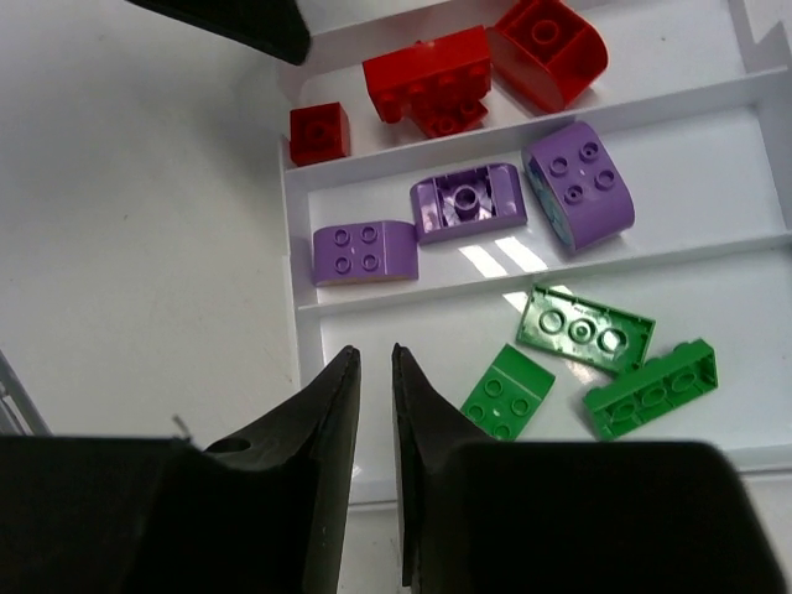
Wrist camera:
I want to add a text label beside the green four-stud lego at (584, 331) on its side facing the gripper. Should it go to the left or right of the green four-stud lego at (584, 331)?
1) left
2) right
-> 1
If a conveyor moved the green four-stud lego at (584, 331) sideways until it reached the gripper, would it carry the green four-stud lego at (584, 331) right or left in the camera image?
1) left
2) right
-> 1
